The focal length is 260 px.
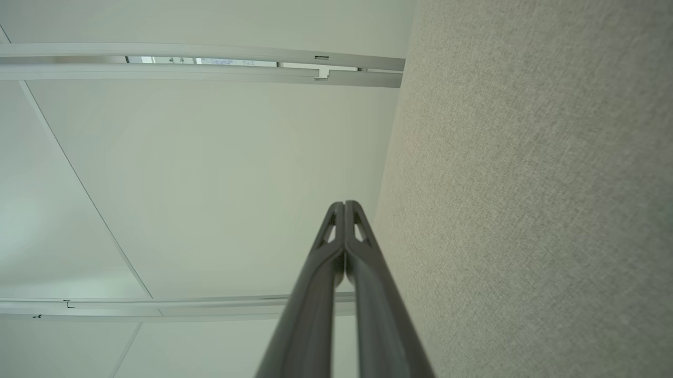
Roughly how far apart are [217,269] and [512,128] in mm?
1183

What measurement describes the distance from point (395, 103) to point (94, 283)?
1.456 metres

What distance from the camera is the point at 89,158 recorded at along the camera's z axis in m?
0.788

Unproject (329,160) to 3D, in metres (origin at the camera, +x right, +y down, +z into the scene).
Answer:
(-0.018, -0.089, 0.830)

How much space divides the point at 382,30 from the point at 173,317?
4.732ft

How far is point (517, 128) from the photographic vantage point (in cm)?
16.6

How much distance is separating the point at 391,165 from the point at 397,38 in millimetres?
393

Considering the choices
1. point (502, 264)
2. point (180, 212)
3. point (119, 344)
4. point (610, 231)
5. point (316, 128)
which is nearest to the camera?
point (610, 231)

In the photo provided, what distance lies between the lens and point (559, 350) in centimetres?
14.3

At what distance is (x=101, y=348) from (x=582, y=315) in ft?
5.128

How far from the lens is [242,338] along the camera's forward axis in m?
1.077

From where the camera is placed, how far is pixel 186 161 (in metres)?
0.808

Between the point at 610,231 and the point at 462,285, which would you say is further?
the point at 462,285

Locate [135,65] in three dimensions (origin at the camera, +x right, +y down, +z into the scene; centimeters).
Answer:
(-51.3, -31.7, 64.9)

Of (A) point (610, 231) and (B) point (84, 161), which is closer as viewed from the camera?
(A) point (610, 231)

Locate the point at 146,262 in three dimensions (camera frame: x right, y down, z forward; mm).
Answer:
(-783, 308, 1058)

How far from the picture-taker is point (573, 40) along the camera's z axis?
0.128m

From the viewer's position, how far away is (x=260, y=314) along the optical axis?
1182mm

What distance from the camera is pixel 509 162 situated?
173 millimetres

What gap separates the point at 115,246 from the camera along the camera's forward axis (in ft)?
3.274

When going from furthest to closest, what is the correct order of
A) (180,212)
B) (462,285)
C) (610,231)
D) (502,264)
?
(180,212), (462,285), (502,264), (610,231)

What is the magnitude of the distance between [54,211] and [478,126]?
1289 millimetres

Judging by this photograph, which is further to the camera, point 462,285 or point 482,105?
point 462,285
